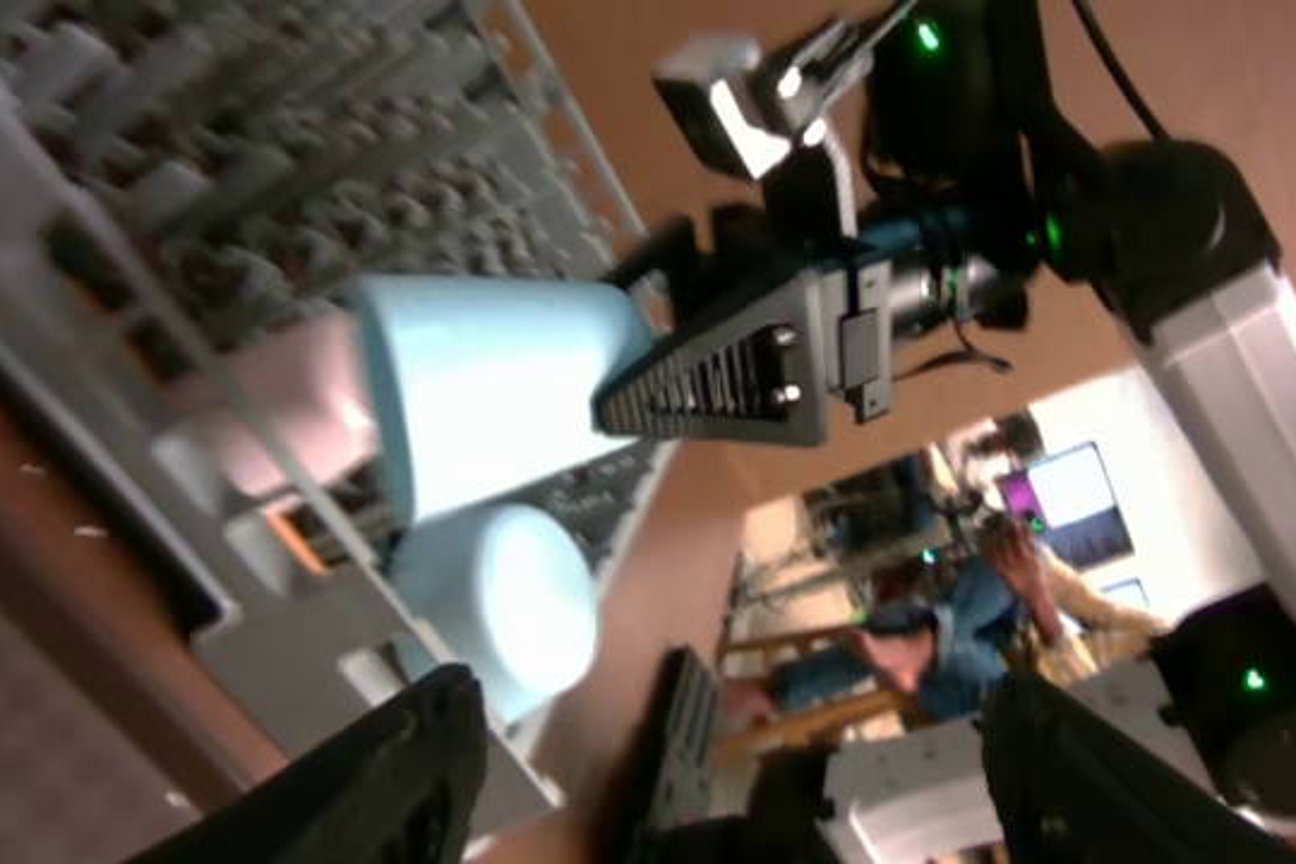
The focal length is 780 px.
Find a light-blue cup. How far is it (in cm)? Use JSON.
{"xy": [495, 351], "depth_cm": 21.5}
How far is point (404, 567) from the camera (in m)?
0.369
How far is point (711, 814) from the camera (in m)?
0.593
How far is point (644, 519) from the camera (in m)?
0.732
